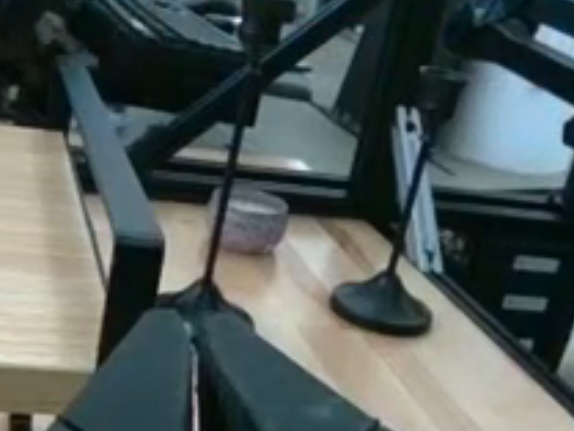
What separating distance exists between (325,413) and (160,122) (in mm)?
714

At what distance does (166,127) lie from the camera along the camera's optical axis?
2.462ft

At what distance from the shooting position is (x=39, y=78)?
1.839 ft

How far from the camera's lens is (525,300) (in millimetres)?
915

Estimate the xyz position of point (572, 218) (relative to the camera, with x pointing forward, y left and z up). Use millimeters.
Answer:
(911, -264, -2)

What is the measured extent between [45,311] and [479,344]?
0.459 metres

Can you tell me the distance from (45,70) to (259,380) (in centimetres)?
51.2

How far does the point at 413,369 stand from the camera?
56.7 cm

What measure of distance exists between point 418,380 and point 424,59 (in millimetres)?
335

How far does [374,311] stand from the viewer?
61.8 cm

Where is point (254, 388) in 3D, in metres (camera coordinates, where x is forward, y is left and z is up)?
(0.084, 0.003, -0.016)

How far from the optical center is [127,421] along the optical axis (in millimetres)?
74

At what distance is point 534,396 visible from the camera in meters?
0.571

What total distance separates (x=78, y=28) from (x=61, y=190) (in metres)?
0.302

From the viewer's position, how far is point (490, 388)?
0.569 metres

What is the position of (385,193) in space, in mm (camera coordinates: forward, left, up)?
(817, -82, 20)

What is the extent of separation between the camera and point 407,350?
592mm
